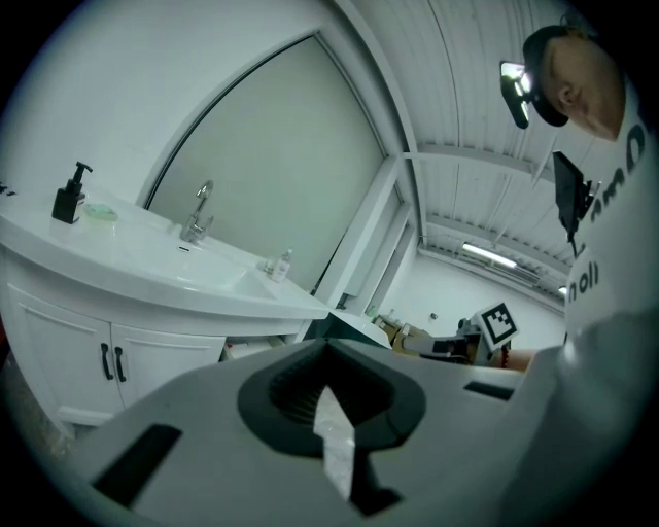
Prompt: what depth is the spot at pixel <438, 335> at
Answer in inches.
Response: Around 129.6 inches

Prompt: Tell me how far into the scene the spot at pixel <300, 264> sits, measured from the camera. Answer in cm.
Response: Around 138.8 centimetres

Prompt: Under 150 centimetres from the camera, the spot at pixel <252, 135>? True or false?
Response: True

